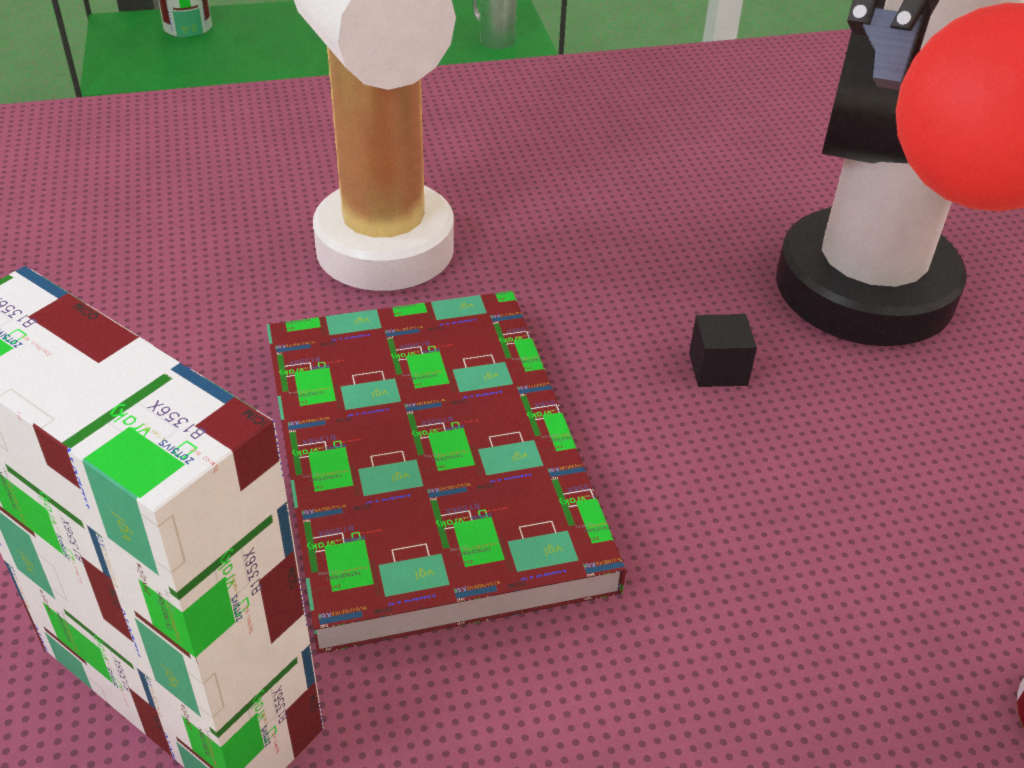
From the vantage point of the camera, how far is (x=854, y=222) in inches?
30.57

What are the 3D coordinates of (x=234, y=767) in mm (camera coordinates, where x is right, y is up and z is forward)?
(-125, -173, 516)

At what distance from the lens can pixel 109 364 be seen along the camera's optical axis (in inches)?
17.43

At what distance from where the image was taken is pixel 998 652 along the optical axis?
2.032 feet

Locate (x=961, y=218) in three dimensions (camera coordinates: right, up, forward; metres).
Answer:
(0.361, 0.133, 0.919)

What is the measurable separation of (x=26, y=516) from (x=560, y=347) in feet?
1.296

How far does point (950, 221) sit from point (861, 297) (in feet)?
0.609

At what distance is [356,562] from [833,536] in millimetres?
279

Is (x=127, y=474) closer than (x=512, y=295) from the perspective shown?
Yes

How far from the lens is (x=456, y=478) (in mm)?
670

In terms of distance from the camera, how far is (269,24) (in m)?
2.152

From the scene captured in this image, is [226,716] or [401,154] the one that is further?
[401,154]

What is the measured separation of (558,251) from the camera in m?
0.871

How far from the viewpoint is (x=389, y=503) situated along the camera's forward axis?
655 millimetres

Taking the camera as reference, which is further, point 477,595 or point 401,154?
point 401,154

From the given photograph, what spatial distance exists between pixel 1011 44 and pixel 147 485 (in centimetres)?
31.5

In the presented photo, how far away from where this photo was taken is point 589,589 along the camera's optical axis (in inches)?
24.92
